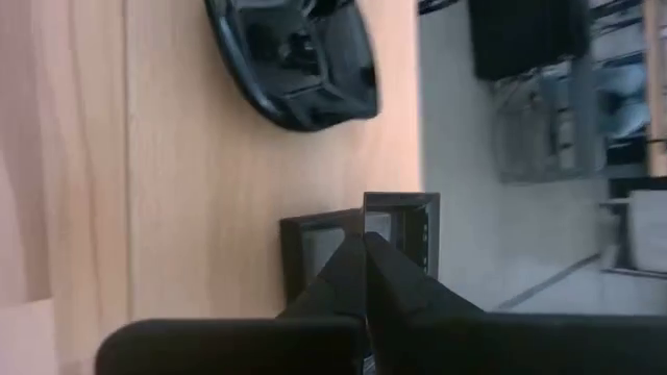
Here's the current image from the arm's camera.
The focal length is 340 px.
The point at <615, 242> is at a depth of 359.6 cm.
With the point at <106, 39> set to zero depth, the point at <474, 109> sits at 191.2 cm.
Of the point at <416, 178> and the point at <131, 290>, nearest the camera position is the point at <131, 290>.
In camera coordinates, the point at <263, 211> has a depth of 17.7 cm.
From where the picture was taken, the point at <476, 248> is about 213.8 cm away.
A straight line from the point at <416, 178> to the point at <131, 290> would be 19.4 cm long.
